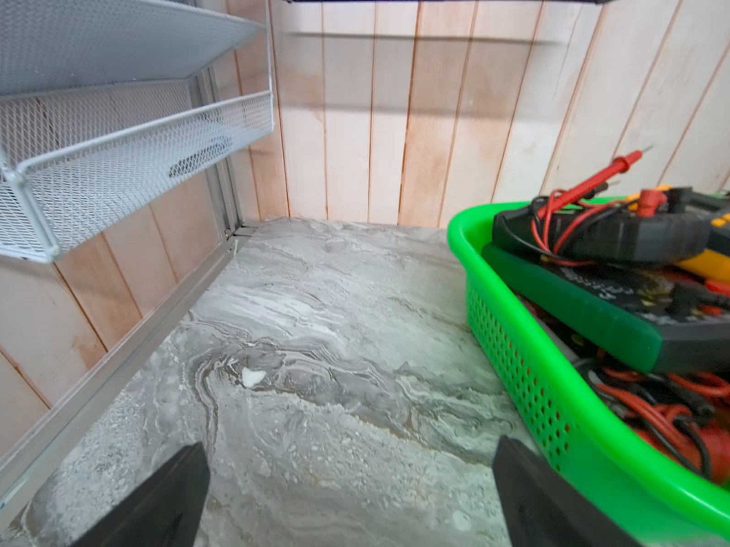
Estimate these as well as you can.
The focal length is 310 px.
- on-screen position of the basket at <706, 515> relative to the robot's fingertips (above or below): below
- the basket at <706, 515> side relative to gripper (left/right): right
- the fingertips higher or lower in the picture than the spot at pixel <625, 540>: higher
